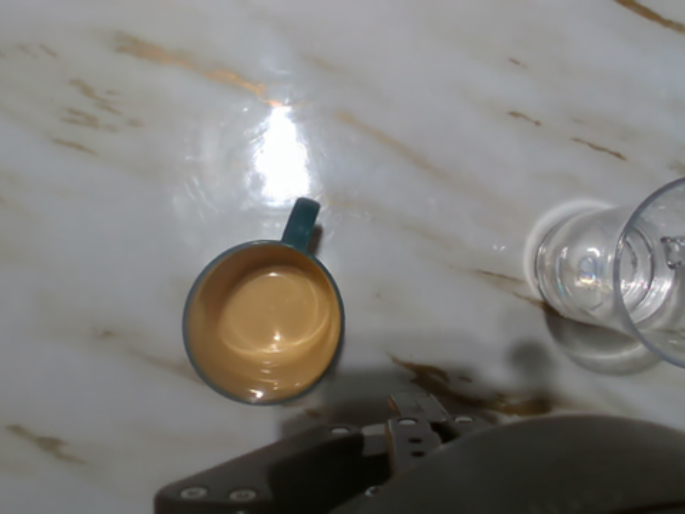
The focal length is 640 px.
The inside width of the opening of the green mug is 7.7 cm.
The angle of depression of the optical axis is 86 degrees.
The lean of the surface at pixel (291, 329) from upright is 88 degrees.
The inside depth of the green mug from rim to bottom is 10.3 cm.
